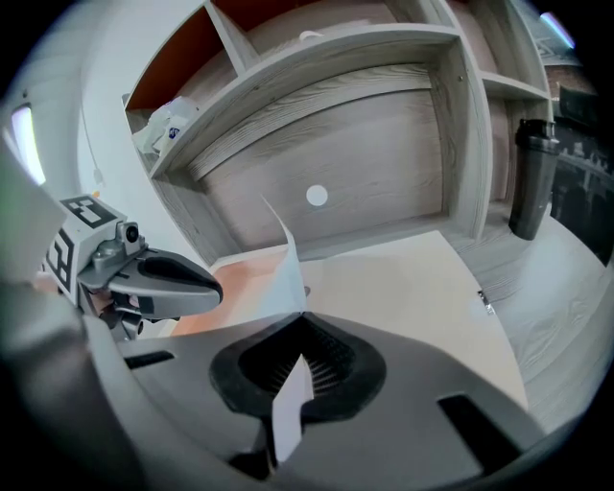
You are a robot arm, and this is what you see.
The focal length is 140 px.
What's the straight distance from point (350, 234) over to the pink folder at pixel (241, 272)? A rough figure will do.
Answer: 0.29 m
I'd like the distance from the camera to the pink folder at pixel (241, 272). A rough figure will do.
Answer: 0.34 m
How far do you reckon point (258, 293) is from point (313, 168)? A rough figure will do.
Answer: 0.30 m
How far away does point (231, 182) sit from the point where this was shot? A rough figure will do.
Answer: 0.34 m
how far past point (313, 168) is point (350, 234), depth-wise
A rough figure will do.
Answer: 0.06 m
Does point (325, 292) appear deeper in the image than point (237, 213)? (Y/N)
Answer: N
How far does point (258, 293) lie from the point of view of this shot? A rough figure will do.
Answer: 0.30 m
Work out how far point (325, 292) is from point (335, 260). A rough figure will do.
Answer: 0.08 m
